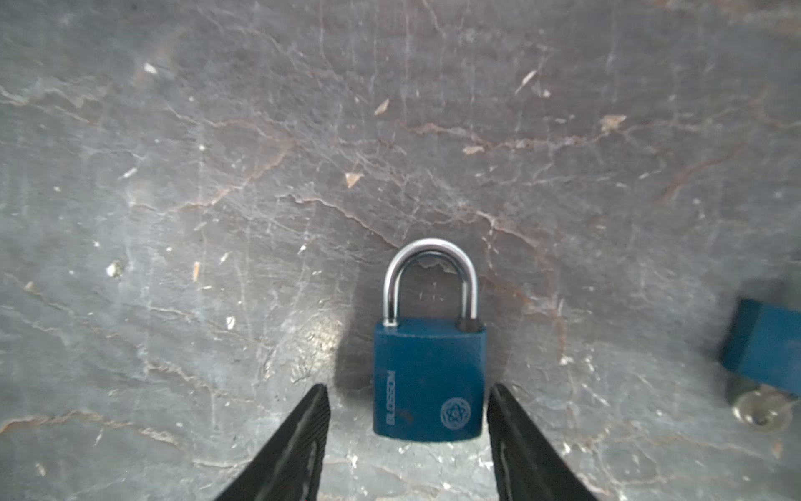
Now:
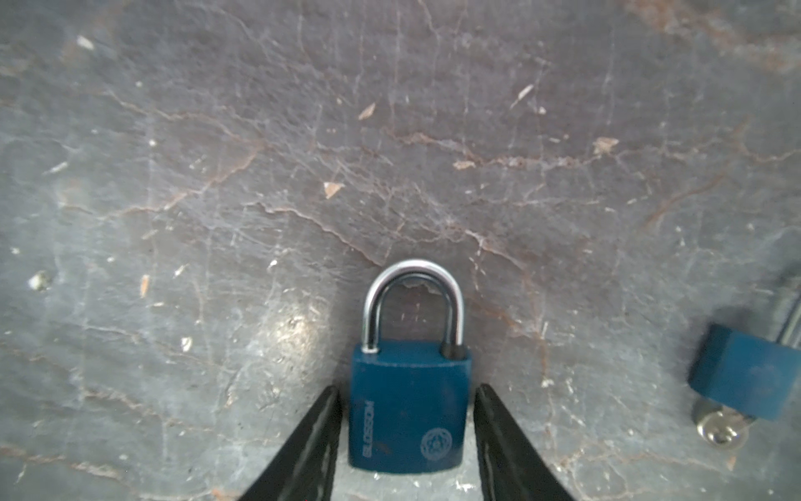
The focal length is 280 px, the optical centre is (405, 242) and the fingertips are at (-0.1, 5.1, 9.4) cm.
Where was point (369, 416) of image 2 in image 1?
[391, 385]
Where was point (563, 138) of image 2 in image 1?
[569, 118]
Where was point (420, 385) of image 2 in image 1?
[437, 355]
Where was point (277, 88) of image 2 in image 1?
[303, 93]
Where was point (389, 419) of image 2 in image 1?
[409, 388]
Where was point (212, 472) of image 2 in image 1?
[253, 441]
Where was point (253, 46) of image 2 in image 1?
[282, 58]
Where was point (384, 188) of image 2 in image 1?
[399, 175]
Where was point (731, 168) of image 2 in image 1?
[750, 136]
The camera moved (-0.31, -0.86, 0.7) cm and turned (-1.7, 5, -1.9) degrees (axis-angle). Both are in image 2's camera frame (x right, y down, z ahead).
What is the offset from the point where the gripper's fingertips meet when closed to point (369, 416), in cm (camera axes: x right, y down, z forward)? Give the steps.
In image 1: (391, 385)
Lens distortion: small
Without the rotation = (391, 385) rotated by (1.7, -5, 1.9) degrees = (362, 375)
Shift in y = 375 - 416 = -41 px
Pixels from centre = 375 - 242 = 133 px
Depth = (focal length · move down - pixels from centre · move ahead) / shift = (280 · (-0.86) - 133 · 0.7) / (-41) = (-240.8 - 93.1) / (-41) = -333.9 / (-41) = 8.1 cm
Right of the camera ≈ -1.1 cm
Down from the camera ≈ 4.8 cm
Offset = (right, down, depth) - fingertips = (-1.1, 4.8, 8.1) - (-0.1, 5.1, 9.4) = (-1.0, -0.3, -1.3) cm
Between the fingers? yes
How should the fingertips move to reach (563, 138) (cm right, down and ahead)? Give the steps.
In image 1: (569, 118)
Lens distortion: small
Without the rotation = (569, 118) rotated by (1.7, -5, 1.9) degrees = (544, 119)
Shift in x = 544 - 563 = -19 px
Pixels from centre = 544 - 405 = 139 px
Depth = (focal length · move right - pixels from centre · move ahead) / shift = (280 · (-0.31) - 139 · 0.7) / (-19) = (-86.8 - 97.3) / (-19) = -184.1 / (-19) = 9.7 cm
Right of the camera ≈ 5.5 cm
Down from the camera ≈ -3.3 cm
Offset = (right, down, depth) - fingertips = (5.5, -3.3, 9.7) - (-0.1, 5.1, 9.4) = (5.6, -8.4, 0.3) cm
Between the fingers? no
